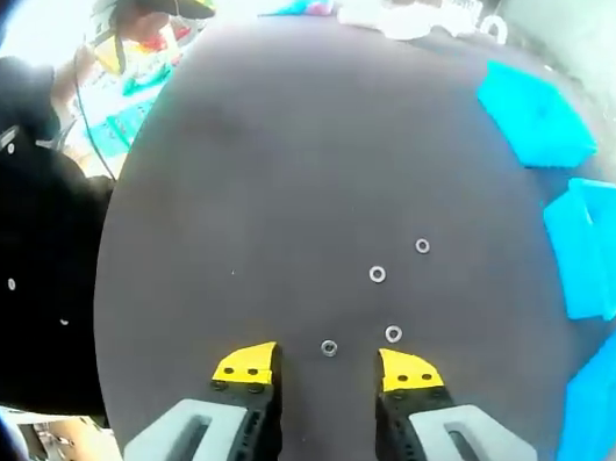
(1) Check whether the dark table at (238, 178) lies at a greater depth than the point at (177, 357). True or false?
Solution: true
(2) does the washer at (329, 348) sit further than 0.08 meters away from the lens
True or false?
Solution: true
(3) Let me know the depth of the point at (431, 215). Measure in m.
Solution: Maybe 0.155 meters.
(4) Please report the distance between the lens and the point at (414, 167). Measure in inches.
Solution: I'd say 6.7 inches.
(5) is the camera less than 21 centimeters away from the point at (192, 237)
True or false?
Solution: true
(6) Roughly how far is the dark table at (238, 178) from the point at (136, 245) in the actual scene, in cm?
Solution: Around 9.6 centimeters.
